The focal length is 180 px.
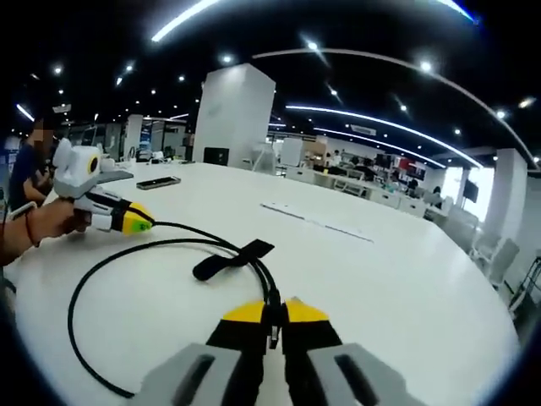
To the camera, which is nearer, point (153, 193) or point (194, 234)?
point (194, 234)

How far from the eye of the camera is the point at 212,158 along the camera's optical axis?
2.620 m

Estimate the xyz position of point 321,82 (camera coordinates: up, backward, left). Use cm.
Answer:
(294.7, -299.6, -108.1)

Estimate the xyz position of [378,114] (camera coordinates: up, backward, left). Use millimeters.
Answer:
(2810, -3688, -2917)

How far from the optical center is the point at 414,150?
14.360ft

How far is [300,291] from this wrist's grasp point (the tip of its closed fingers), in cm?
6.9

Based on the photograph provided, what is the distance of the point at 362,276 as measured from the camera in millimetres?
225

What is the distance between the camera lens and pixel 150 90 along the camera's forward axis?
120.92 inches

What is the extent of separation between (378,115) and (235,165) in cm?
415.0

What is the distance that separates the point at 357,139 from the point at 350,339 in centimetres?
646.0

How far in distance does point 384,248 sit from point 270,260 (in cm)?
25.6

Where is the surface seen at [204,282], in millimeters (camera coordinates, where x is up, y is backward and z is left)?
(-72, -174, 74)

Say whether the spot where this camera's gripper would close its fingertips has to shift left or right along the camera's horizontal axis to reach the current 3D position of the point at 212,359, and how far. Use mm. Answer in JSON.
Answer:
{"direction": "left", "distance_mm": 33}

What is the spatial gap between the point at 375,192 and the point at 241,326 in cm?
230.5

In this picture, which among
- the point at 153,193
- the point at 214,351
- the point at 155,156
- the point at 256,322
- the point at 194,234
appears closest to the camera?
the point at 214,351

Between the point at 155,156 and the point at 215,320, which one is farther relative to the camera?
the point at 155,156

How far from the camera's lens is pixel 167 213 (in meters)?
0.324

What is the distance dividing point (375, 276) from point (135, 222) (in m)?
0.359

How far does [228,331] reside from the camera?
6.6 cm

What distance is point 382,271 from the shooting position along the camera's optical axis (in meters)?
0.238

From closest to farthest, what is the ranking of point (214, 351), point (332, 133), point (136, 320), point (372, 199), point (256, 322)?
point (214, 351) → point (256, 322) → point (136, 320) → point (372, 199) → point (332, 133)

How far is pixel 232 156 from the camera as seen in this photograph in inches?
110.06

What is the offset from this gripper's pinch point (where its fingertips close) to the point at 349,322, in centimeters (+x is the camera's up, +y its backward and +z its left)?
(-5.2, -1.7, -6.7)

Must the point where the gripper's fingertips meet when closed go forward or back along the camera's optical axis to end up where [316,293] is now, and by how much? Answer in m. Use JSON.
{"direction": "forward", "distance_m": 0.058}

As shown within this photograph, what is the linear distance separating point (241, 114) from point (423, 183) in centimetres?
496.6

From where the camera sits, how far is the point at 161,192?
0.448 m

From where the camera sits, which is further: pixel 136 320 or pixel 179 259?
pixel 179 259
